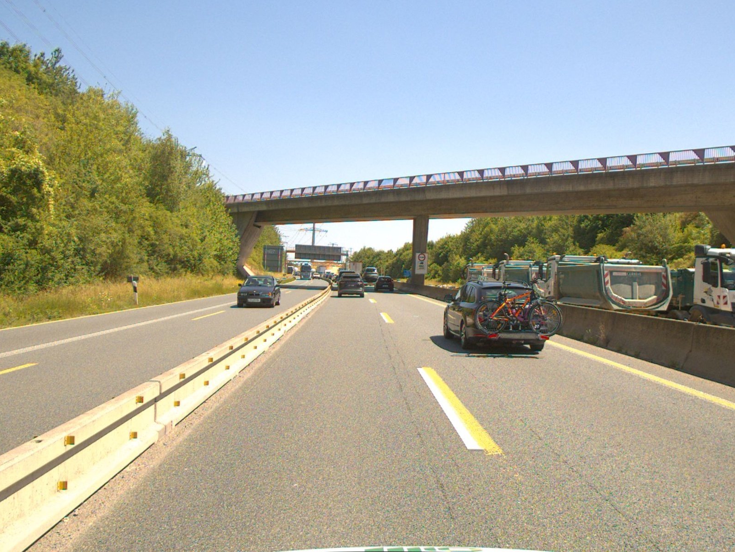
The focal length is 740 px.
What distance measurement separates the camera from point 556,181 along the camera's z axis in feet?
182

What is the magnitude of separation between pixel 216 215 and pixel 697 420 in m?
74.9

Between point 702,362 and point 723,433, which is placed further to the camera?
point 702,362

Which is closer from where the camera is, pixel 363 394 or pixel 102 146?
pixel 363 394

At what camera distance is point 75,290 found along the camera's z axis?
105 ft

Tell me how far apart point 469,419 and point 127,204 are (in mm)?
38688

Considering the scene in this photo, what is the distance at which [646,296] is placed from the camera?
25928mm

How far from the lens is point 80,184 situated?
34292 mm

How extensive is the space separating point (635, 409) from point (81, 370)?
8.12 metres

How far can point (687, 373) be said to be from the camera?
12.2m

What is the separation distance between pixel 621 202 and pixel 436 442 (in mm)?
51875

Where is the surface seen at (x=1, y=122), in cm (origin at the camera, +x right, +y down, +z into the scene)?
(-1503, -602, 3081)

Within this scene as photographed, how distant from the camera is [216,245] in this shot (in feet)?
246

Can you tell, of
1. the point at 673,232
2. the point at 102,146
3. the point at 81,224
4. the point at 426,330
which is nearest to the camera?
the point at 426,330

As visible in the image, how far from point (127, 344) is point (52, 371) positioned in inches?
181

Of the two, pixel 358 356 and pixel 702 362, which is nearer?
pixel 702 362

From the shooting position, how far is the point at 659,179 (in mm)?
48682

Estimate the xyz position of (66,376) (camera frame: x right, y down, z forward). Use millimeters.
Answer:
(-4329, 1385, 10794)

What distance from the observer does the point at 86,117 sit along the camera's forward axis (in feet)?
144

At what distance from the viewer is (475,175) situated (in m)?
62.7

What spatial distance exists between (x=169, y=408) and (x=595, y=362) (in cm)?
874

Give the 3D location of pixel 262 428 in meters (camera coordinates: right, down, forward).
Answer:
(-1.04, 1.44, 7.41)

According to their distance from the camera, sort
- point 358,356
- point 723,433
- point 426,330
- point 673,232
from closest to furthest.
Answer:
point 723,433 < point 358,356 < point 426,330 < point 673,232
